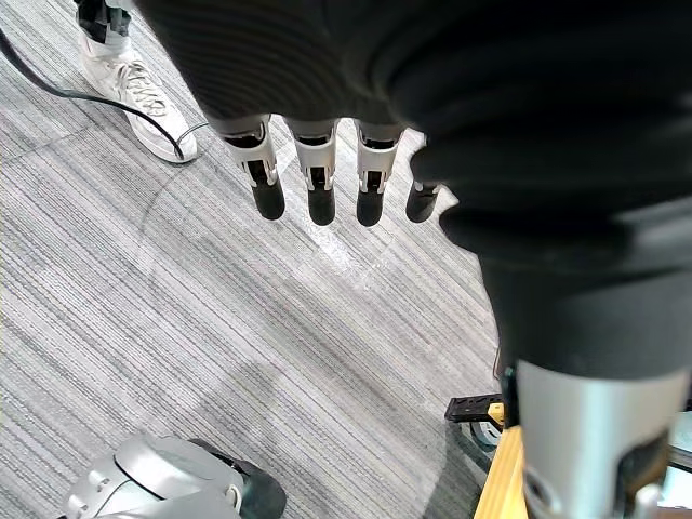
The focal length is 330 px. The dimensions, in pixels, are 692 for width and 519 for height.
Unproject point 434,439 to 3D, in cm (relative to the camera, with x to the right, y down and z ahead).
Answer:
(15.6, 33.2, 64.1)

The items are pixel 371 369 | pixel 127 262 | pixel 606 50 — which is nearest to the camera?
pixel 606 50

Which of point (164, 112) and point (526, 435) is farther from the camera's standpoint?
point (164, 112)

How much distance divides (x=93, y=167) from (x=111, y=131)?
80 millimetres

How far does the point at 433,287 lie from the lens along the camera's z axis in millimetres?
797

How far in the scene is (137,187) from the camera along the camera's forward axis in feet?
1.861

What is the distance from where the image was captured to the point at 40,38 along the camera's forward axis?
0.589 meters

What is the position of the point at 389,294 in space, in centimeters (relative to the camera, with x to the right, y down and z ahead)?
(7.8, 5.5, 72.5)

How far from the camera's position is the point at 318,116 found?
0.084m

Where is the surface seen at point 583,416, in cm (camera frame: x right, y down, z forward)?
(3.9, 2.5, 5.5)

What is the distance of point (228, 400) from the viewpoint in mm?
516

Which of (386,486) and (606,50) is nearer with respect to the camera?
(606,50)

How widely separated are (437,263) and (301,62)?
0.808 metres

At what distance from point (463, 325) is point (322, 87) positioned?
31.36 inches

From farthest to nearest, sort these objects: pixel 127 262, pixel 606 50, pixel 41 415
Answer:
pixel 127 262 → pixel 41 415 → pixel 606 50

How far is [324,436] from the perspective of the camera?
1.832ft

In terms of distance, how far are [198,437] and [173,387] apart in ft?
0.271

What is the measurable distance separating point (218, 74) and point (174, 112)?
688mm

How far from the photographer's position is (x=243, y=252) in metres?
0.607

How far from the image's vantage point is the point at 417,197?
15.0 centimetres

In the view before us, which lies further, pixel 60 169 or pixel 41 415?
pixel 60 169

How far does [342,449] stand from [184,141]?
2.087ft

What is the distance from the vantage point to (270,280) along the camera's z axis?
0.612 metres
